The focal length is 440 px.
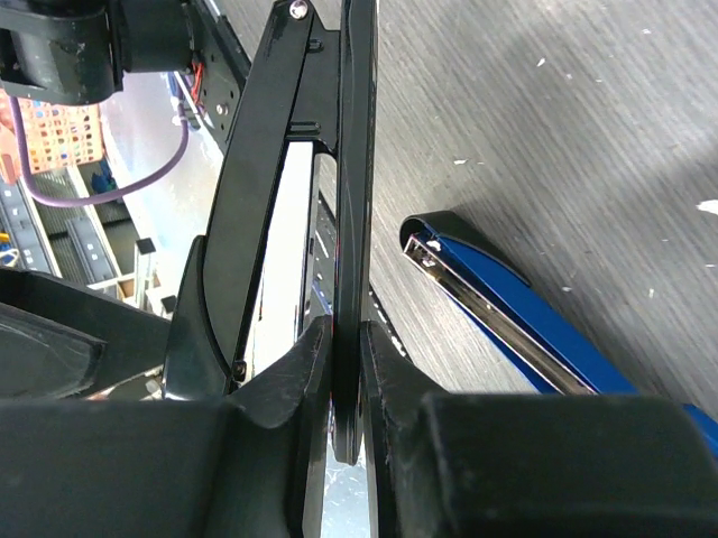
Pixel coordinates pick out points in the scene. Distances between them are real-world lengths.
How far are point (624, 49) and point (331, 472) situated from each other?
1.413 feet

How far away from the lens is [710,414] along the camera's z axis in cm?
16.4

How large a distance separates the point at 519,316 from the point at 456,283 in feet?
0.11

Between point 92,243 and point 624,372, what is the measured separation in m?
3.98

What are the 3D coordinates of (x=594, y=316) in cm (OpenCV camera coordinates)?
(10.4, 1.8, 18.8)

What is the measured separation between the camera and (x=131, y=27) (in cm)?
34.5

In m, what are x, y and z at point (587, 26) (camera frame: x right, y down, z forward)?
(0.084, -0.089, 0.157)

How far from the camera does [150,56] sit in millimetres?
364

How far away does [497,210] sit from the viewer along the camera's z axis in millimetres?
210

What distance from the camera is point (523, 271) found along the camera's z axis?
209 millimetres

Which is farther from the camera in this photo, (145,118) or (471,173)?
(145,118)

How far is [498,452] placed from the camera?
3.1cm

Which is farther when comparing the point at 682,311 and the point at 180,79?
the point at 180,79

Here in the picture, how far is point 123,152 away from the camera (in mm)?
763

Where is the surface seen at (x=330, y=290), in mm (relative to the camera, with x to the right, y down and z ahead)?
(-18, 13, 350)

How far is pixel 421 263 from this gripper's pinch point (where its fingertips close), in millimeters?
83

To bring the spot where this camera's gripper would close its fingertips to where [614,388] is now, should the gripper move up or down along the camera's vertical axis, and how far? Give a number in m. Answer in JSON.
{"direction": "down", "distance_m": 0.027}

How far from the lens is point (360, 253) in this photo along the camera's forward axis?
0.13 meters

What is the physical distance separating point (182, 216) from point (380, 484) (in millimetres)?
595

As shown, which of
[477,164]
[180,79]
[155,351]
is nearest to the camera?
[155,351]

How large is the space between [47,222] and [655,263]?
416.8 cm

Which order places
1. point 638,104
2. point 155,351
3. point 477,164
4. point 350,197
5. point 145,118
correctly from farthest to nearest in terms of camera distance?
point 145,118
point 477,164
point 155,351
point 638,104
point 350,197

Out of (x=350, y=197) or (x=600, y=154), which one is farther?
(x=600, y=154)

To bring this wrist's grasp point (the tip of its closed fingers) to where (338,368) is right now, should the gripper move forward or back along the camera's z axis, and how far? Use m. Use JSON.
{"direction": "back", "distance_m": 0.019}

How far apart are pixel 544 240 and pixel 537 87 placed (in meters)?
0.06

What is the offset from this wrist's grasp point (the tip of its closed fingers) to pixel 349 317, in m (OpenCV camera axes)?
(0.001, -0.005, -0.018)

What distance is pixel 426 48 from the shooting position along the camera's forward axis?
0.21 meters
